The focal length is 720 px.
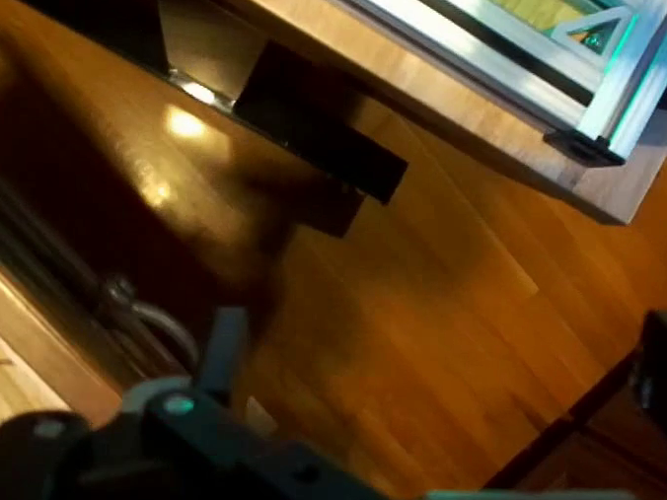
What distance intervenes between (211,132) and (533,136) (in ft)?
2.401

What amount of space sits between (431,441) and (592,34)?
0.910 metres

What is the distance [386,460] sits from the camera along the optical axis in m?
1.207

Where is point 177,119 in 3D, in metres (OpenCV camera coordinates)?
(-0.238, -0.198, 1.093)

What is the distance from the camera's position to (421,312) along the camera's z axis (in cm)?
119.7

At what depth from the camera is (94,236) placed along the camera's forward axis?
109.0 centimetres

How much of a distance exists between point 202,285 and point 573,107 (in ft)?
2.612

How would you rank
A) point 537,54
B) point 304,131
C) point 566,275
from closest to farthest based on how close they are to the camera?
point 537,54 → point 304,131 → point 566,275

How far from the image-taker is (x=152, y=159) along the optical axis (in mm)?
1093

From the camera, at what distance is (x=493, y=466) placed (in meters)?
1.241

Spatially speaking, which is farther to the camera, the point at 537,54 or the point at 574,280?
the point at 574,280

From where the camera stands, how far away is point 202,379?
126mm

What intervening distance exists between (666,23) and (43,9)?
826 millimetres

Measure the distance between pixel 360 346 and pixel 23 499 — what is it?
3.621 feet

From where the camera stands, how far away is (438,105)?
43.8cm

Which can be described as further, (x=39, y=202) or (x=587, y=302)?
(x=587, y=302)

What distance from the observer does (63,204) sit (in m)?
1.076

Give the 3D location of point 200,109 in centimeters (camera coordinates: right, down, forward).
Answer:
(-20.2, -21.3, 109.7)

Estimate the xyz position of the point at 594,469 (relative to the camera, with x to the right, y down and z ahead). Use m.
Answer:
(0.381, 0.323, 1.074)

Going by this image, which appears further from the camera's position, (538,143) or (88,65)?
(88,65)

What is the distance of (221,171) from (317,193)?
6.07 inches

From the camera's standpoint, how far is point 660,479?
96.4 centimetres

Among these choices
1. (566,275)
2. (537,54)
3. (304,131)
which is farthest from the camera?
(566,275)
